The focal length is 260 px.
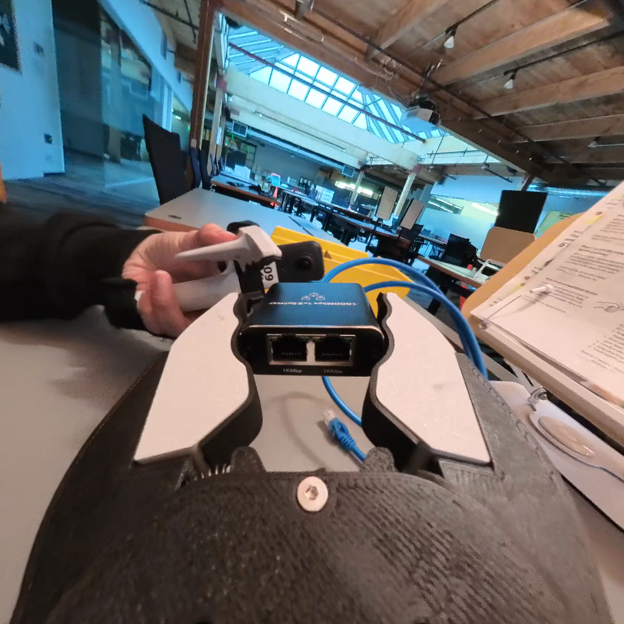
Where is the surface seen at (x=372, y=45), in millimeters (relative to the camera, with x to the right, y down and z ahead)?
(880, -3856, 3781)

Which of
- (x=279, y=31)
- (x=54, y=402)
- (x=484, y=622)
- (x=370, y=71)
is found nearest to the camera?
(x=484, y=622)

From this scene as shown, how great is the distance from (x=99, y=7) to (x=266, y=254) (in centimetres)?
621.7

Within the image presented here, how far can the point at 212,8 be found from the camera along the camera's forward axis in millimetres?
3726

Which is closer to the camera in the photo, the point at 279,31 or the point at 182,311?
the point at 182,311

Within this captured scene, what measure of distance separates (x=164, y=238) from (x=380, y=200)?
117.46 inches

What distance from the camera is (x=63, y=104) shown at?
3957 mm

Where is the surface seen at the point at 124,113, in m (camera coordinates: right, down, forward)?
(-3.305, -3.500, 4.618)

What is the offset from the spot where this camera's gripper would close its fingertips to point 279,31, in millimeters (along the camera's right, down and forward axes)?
(-508, -4319, 3887)

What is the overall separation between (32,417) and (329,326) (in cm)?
23.0

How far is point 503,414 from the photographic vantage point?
69 millimetres

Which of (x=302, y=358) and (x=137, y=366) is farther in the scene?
(x=137, y=366)

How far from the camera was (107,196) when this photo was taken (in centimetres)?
384.0

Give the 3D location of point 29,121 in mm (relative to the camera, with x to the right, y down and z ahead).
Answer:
(-3681, -2476, 3406)

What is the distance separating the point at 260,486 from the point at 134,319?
216mm

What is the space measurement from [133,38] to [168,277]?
672.6 centimetres

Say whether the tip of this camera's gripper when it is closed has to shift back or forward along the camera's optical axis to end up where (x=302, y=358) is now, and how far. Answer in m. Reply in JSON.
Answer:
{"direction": "back", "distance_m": 0.048}

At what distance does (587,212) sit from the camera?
366 mm

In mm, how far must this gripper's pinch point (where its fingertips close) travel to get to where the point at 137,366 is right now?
208

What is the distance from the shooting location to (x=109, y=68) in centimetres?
406.0

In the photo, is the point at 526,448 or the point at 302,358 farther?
the point at 302,358

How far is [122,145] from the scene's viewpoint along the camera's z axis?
4.731 meters

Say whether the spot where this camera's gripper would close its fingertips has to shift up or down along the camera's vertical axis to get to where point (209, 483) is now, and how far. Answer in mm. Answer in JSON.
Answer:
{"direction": "down", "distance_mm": 42}

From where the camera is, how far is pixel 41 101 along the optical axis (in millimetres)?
3523

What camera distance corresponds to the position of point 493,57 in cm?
351.3

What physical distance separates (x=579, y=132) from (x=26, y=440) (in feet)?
23.693

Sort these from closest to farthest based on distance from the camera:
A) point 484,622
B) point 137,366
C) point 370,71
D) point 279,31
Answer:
point 484,622
point 137,366
point 279,31
point 370,71
